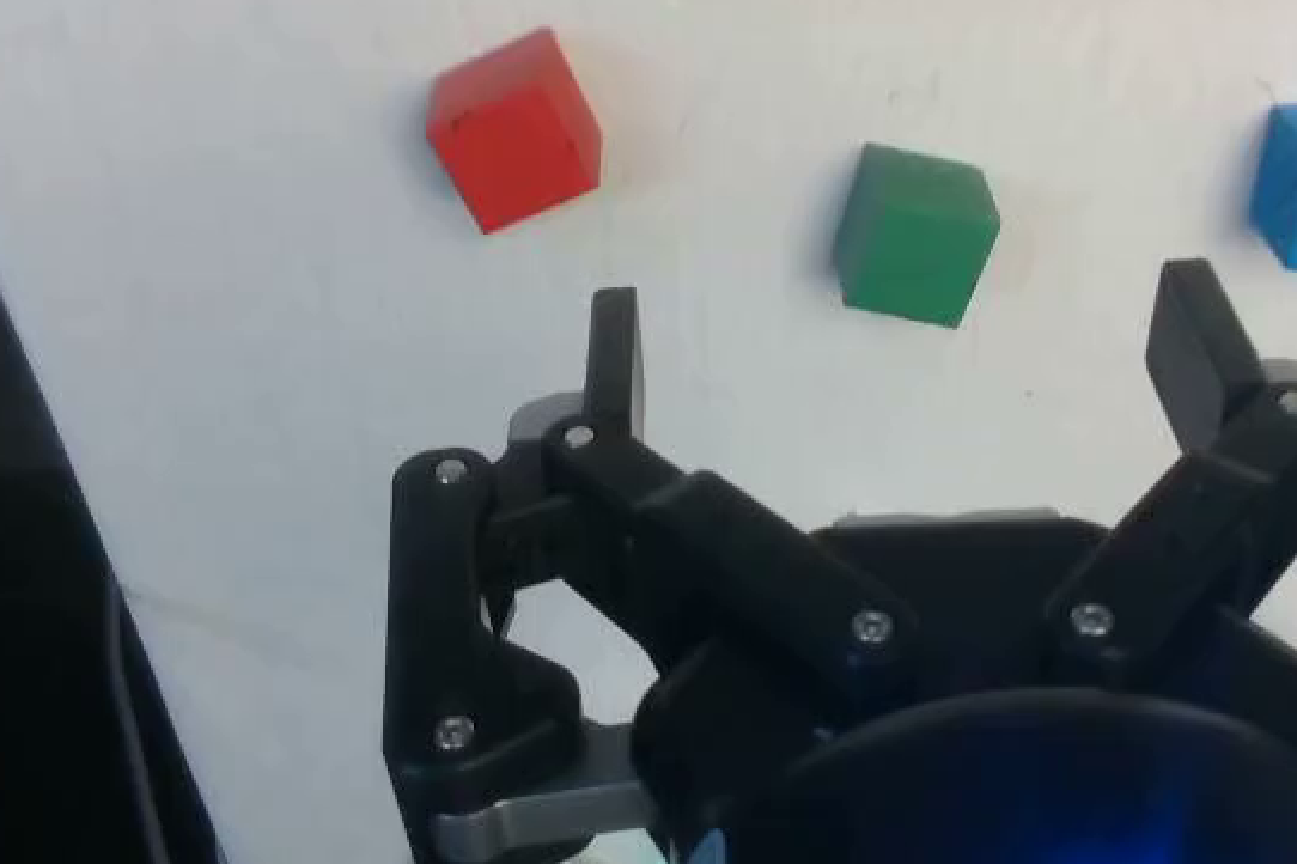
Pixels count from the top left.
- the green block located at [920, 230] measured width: 6.2 centimeters
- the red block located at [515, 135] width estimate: 6.2 centimeters
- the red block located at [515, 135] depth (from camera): 53.8 centimeters
